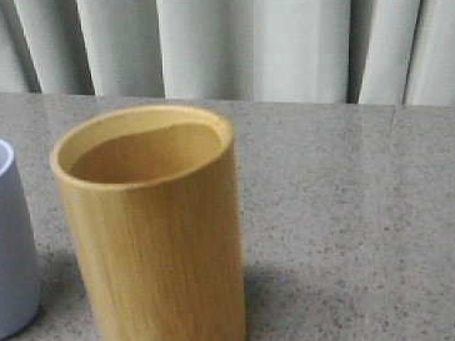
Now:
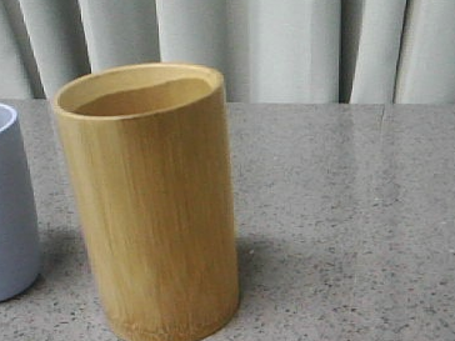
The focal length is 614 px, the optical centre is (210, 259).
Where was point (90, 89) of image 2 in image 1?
[91, 137]
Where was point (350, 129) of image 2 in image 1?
[359, 135]
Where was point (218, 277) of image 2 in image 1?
[225, 330]
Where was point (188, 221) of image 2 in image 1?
[195, 281]
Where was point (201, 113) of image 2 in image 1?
[210, 174]
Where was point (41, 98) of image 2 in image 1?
[37, 92]
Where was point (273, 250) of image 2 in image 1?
[280, 282]
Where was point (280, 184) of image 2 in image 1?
[287, 201]
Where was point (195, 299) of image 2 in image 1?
out of view
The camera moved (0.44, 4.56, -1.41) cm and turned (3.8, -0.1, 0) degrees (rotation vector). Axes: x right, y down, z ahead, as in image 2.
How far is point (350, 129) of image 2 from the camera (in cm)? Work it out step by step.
In image 1: (359, 135)
Lens distortion: small
Corrected for the turn = (359, 135) rotated by (-3.8, 0.1, 0) degrees = (358, 177)
Disparity in y = 177 − 129 = 48 px
Pixels from centre = 177 − 259 = -82 px
Depth = (focal length × move down − pixels from centre × move ahead) / disparity = (614 × 4.56 − (-82) × (-1.41)) / 48 = (2799.84 − 115.62) / 48 = 2684.22 / 48 = 55.9 cm
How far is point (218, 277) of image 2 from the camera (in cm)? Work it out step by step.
In image 1: (225, 330)
Lens distortion: small
Corrected for the turn = (225, 330) rotated by (-3.8, 0.1, 0) degrees = (226, 372)
Disparity in y = 372 − 277 = 95 px
Pixels from centre = 372 − 259 = 113 px
Depth = (focal length × move down − pixels from centre × move ahead) / disparity = (614 × 4.56 − 113 × (-1.41)) / 95 = (2799.84 − (-159.33)) / 95 = 2959.17 / 95 = 31.1 cm
